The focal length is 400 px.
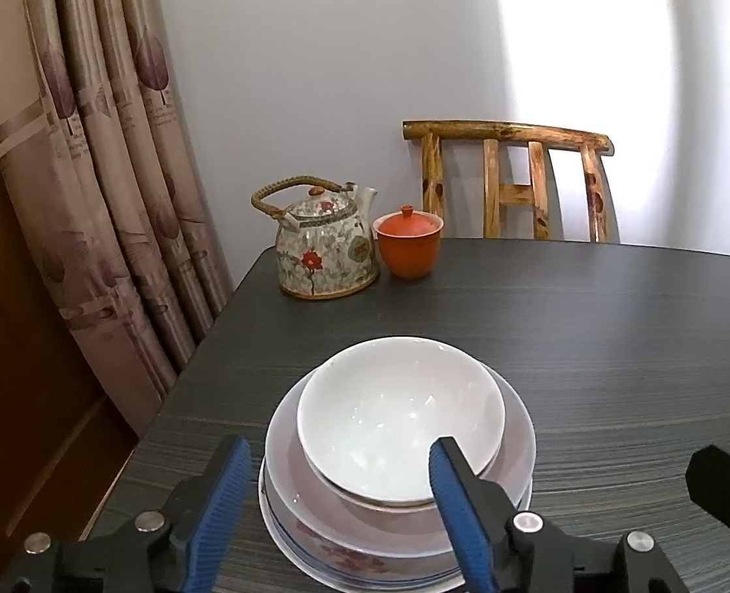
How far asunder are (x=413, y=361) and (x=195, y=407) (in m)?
0.227

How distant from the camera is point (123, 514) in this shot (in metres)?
0.238

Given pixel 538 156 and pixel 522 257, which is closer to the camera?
pixel 522 257

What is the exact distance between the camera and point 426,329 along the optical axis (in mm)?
422

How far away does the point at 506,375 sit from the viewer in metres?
0.350

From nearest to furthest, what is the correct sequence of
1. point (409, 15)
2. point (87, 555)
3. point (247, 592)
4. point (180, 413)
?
point (87, 555) → point (247, 592) → point (180, 413) → point (409, 15)

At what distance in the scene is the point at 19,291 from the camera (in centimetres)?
57.0

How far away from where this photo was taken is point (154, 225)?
76.1 centimetres

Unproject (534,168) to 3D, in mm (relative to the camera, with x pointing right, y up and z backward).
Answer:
(315, 242, -672)

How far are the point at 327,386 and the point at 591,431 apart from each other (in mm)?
228

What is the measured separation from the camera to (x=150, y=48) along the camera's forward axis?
64.3cm

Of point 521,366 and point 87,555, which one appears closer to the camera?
point 87,555

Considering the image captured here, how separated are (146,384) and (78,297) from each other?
0.796 feet

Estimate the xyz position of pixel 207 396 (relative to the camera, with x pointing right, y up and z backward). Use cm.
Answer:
(-15.1, -9.5, -35.6)

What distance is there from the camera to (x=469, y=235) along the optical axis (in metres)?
0.809

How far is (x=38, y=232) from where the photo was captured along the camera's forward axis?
56.3cm

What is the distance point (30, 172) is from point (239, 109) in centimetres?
44.5

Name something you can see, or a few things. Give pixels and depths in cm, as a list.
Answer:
- flowered teapot [322,247]: 46.3 cm
- wooden chair [539,189]: 67.5 cm
- curtain [97,133]: 56.6 cm
- orange lidded cup [407,244]: 47.5 cm
- white bowl [398,414]: 21.3 cm
